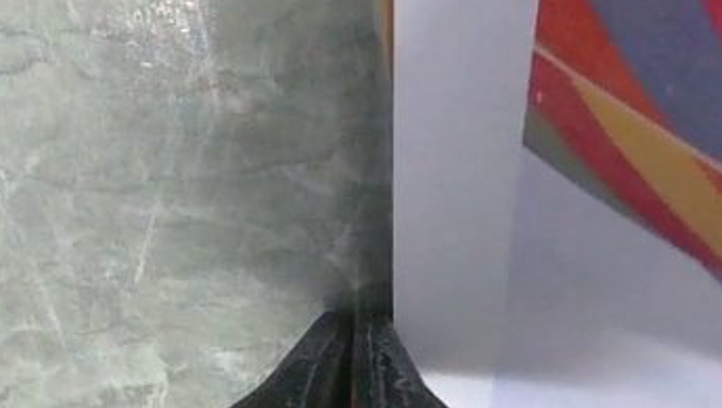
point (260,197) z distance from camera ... 0.133 m
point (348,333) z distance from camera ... 0.131 m
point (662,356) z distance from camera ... 0.141 m
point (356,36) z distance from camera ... 0.116 m
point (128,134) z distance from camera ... 0.127 m
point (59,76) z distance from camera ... 0.121 m
